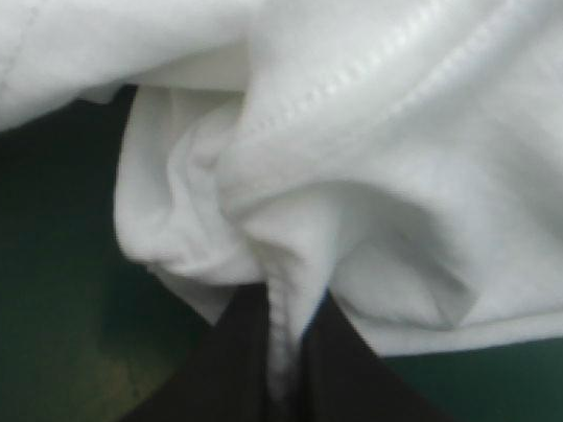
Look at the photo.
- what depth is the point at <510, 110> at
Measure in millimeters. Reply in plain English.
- The point at <510, 110> lies at roughly 113 mm from the camera.
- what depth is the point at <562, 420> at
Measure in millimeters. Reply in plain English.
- The point at <562, 420> lies at roughly 126 mm from the camera.
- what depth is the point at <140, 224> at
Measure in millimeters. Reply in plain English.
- The point at <140, 224> lies at roughly 116 mm from the camera.
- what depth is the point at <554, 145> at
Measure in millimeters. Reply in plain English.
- The point at <554, 145> lies at roughly 113 mm from the camera.
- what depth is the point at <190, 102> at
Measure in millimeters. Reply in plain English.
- The point at <190, 102> lies at roughly 122 mm from the camera.
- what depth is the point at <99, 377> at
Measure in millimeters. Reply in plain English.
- The point at <99, 377> lies at roughly 134 mm from the camera.
